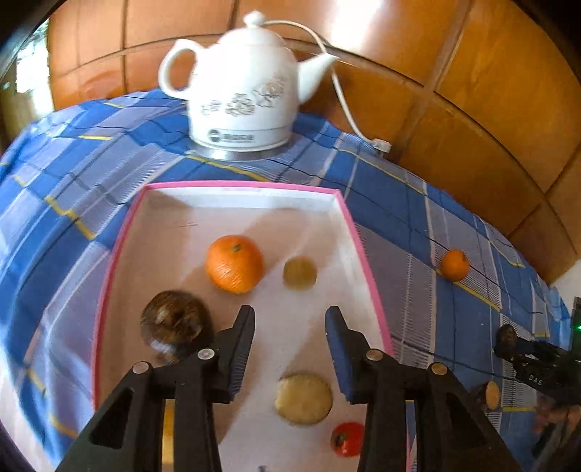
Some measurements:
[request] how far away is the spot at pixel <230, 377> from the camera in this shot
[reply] 6.7 cm
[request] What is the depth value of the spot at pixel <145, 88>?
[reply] 39.5 cm
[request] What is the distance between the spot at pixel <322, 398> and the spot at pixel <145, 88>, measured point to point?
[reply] 74.4 cm
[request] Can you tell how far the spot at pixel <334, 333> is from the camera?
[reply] 9.3 cm
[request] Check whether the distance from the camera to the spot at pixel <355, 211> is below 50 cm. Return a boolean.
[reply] True
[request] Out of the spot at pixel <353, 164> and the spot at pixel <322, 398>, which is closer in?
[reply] The spot at pixel <322, 398>
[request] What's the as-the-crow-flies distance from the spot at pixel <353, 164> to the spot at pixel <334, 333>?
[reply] 28.2 cm
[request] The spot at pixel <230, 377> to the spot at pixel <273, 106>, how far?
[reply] 25.6 cm
